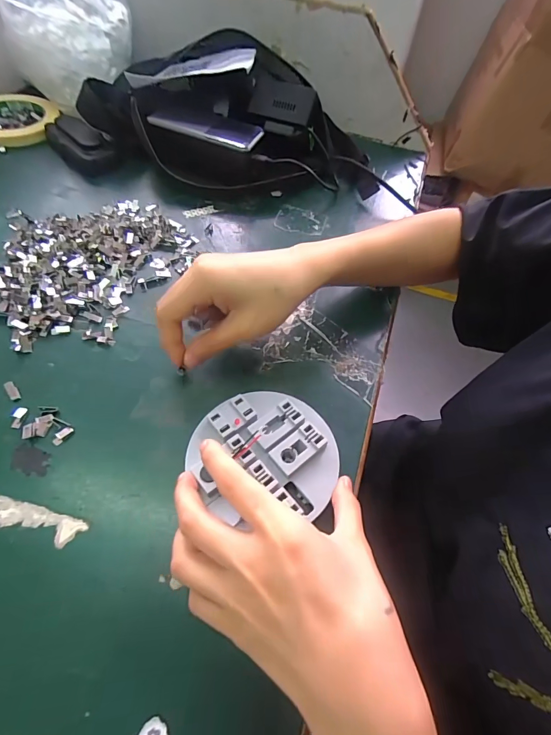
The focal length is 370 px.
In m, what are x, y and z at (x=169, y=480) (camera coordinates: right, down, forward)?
(-0.072, 0.078, 0.262)

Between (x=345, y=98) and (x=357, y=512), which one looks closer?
(x=357, y=512)

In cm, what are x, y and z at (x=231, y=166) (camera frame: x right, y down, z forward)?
(-4.8, -23.4, 43.6)

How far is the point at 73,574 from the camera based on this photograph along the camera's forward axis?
23.0 centimetres

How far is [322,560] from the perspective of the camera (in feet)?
0.568

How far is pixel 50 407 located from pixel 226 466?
160 mm

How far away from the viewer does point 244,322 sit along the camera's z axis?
10.44 inches

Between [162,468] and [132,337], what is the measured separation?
12.3 centimetres

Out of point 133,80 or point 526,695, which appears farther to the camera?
point 133,80

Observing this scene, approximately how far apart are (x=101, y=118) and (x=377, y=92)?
347 millimetres

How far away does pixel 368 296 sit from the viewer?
14.56 inches

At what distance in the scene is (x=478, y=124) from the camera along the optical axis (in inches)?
43.71

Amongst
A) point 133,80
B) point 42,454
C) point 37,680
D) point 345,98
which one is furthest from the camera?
point 345,98

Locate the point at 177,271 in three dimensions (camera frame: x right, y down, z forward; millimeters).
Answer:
(-93, -94, 370)

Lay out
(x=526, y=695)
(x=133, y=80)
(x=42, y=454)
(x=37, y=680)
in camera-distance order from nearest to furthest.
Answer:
(x=526, y=695) → (x=37, y=680) → (x=42, y=454) → (x=133, y=80)

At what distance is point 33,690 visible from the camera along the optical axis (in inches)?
7.84

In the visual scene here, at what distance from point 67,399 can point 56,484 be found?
2.50 inches

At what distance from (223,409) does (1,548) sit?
15.4 centimetres

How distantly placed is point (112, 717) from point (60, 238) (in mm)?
368

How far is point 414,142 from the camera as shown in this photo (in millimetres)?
514

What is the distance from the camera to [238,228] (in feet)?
1.355

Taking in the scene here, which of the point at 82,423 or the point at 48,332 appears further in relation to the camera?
the point at 48,332

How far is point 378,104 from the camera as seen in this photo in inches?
19.52
